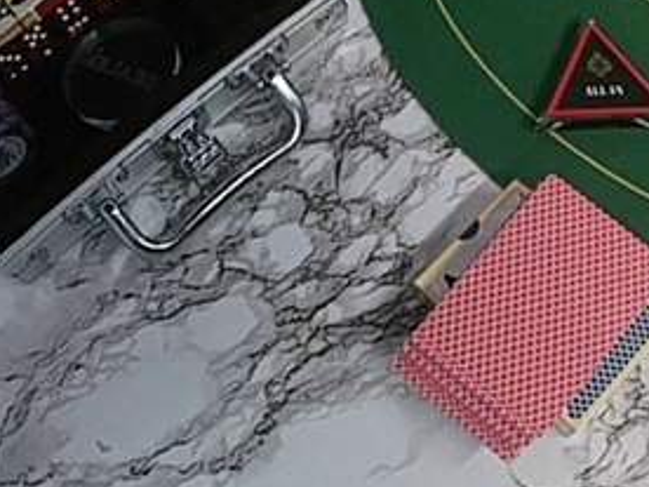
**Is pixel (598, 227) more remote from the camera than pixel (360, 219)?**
no

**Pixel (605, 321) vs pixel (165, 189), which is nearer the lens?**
Pixel (605, 321) is closer.

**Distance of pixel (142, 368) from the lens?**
Roughly 34.8 centimeters.

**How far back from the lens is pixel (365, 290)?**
I'd say 34.7 centimeters.

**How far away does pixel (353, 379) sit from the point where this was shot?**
Looks like 33.4 centimeters.

